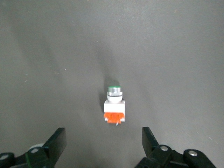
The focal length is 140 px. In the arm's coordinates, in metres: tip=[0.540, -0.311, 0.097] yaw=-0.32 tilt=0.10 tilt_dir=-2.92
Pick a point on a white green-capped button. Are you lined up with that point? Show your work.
White green-capped button: pixel (114, 103)
Spot straight below the gripper: (110, 114)
Offset right in the image ≈ 0.007 m
Offset up in the image ≈ 0.020 m
Image right, in the arm's axes = (cos(yaw), sin(yaw)) = (cos(-0.32), sin(-0.32)) = (0.949, -0.315)
Image up, in the arm's axes = (-sin(yaw), cos(yaw)) = (0.315, 0.949)
Move = offset right × image right + offset up × image up = 0.007 × (0.949, -0.315) + 0.020 × (0.315, 0.949) = (0.013, 0.017) m
Goal = tip + move = (0.540, -0.311) + (0.013, 0.017) = (0.553, -0.294) m
Length of the move = √(0.013² + 0.017²) = 0.021 m
Lined up (within 0.02 m)? 0.021 ≥ 0.02, so no
